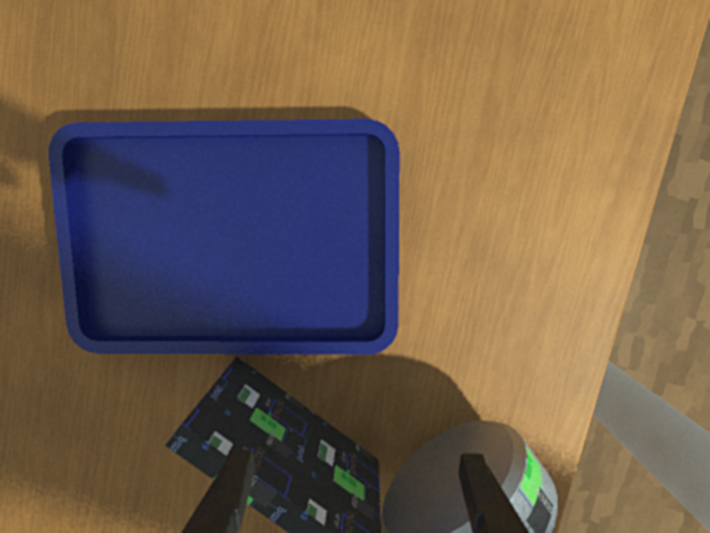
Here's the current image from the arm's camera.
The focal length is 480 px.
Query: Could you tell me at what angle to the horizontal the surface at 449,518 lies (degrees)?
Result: 90
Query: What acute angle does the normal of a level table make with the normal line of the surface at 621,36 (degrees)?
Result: 0
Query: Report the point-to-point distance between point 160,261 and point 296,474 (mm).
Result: 137
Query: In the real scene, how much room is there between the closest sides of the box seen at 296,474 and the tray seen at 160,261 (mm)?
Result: 5
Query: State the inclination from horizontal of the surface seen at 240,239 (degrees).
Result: 0
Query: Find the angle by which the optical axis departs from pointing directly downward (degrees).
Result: 9
